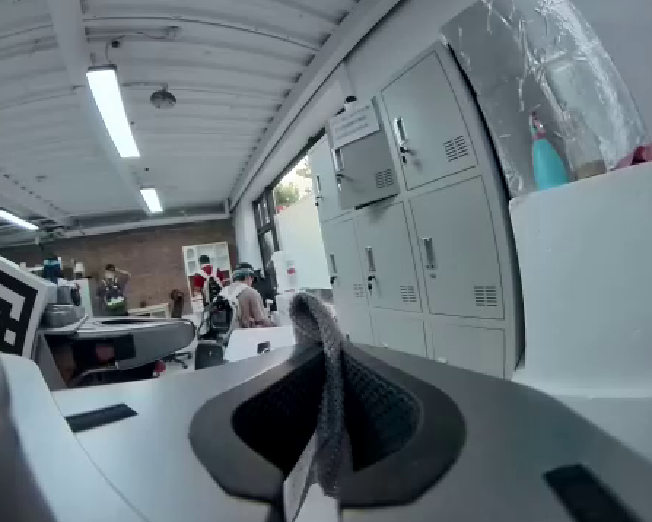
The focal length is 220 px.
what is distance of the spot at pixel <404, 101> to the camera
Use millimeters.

Depth: 636 mm.

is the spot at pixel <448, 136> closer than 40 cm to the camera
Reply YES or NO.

NO.

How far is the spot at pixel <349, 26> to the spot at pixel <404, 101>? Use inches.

The distance is about 48.4 in.

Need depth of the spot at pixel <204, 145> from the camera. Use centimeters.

About 248.2 cm from the camera.

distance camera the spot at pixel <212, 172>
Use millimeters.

3323 mm from the camera.

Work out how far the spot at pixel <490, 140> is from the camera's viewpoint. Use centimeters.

Approximately 50.8 cm.

